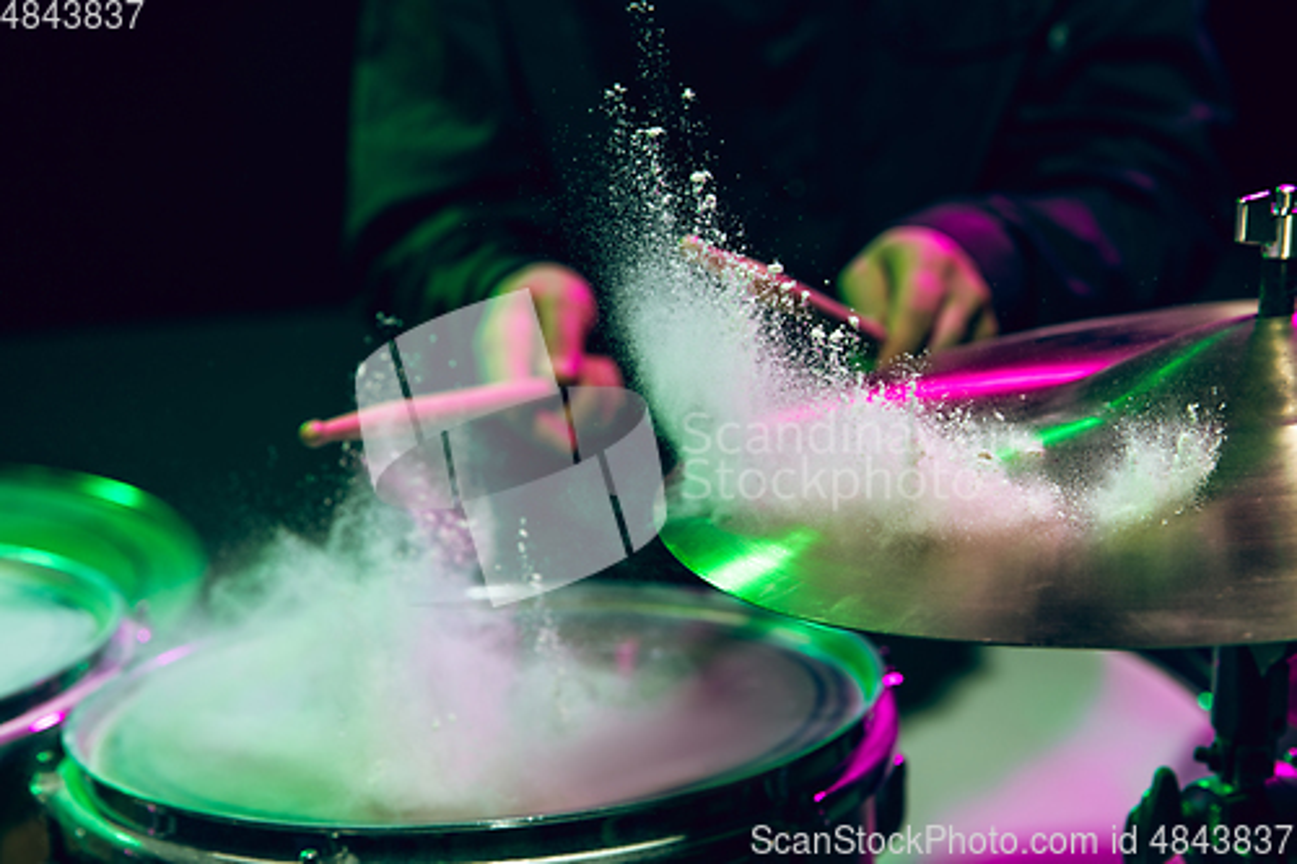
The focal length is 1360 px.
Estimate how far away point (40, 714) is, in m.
0.673
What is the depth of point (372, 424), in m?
0.666
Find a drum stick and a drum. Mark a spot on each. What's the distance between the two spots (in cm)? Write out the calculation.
Drum stick: pixel (426, 411), depth ≈ 67.9 cm
Drum: pixel (514, 782), depth ≈ 64.5 cm
Difference across the image ≈ 18.2 cm
Depth difference = 67.9 - 64.5 = 3.4 cm
Straight-line distance = √(difference across the image² + depth difference²) = √(18.2² + 3.4²) = 18.5 cm
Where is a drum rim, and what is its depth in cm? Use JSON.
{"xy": [683, 797], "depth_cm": 57.4}
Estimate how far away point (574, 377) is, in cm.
72.5
